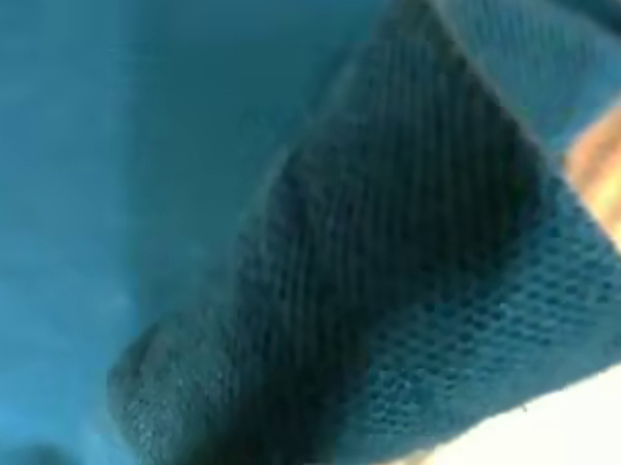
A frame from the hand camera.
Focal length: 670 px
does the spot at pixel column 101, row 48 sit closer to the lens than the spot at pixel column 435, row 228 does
no
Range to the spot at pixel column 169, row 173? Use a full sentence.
From the lens, the spot at pixel column 169, row 173 is about 149 millimeters away.
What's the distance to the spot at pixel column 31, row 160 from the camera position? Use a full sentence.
The depth of the spot at pixel column 31, row 160 is 159 millimeters.
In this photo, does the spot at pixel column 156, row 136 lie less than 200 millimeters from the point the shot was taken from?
yes
